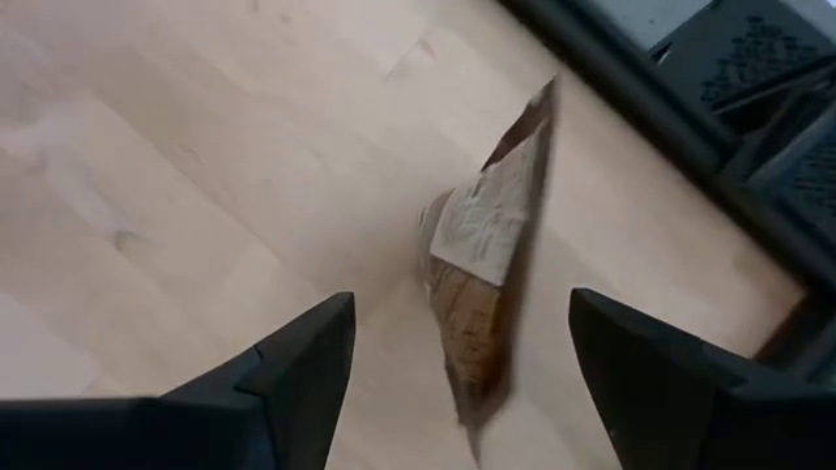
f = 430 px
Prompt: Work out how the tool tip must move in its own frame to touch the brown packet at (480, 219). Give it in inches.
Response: right by 0.2 inches, up by 0.7 inches, forward by 0.6 inches

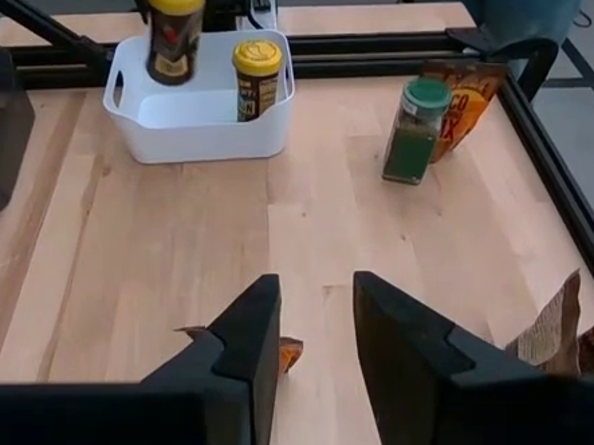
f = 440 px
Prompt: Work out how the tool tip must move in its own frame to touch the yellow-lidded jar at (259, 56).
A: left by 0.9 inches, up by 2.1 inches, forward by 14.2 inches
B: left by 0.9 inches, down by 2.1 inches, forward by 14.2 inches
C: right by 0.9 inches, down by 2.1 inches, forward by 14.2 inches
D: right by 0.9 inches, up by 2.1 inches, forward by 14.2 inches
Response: A: left by 0.9 inches, up by 2.1 inches, forward by 14.2 inches

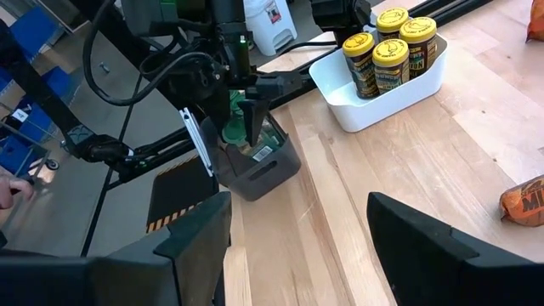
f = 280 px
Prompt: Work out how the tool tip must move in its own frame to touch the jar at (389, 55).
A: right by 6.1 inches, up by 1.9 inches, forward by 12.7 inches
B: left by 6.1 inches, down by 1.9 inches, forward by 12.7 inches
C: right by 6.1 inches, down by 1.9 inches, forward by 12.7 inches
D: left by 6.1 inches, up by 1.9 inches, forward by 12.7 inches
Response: A: right by 6.1 inches, up by 1.9 inches, forward by 12.7 inches

